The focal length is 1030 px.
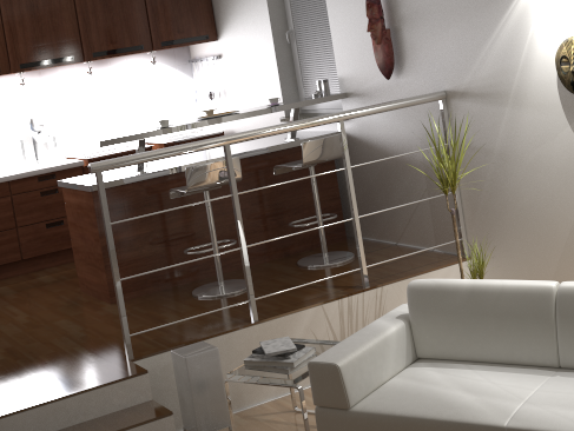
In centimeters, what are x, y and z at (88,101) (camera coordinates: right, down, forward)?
(-174, -100, 894)

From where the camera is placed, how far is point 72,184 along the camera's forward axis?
687 centimetres

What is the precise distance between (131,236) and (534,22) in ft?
9.46

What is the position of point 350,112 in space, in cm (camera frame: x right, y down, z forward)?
(37, -60, 603)

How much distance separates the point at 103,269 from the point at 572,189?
9.72ft

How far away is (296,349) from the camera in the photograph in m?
5.09

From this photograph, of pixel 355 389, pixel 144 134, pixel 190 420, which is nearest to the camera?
pixel 355 389

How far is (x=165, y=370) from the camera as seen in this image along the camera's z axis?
18.2ft

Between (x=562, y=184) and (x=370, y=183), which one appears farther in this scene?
(x=370, y=183)

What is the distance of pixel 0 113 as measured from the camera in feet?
28.1

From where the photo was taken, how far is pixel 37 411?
497 cm

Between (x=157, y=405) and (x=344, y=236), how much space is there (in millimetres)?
2765

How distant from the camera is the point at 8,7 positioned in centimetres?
789

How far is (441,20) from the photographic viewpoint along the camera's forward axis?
20.5 ft

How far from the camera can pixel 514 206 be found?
6087 millimetres

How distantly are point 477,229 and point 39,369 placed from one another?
2.73m

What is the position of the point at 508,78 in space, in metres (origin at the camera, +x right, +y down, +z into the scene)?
(1.25, -0.78, 5.87)

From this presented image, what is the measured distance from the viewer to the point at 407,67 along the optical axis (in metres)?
6.64

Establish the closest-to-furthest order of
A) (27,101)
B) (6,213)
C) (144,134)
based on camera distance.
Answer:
(144,134) → (6,213) → (27,101)

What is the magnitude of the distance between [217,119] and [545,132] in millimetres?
2173

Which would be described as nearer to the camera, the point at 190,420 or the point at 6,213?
the point at 190,420

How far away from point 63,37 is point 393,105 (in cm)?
322

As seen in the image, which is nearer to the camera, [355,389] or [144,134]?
[355,389]
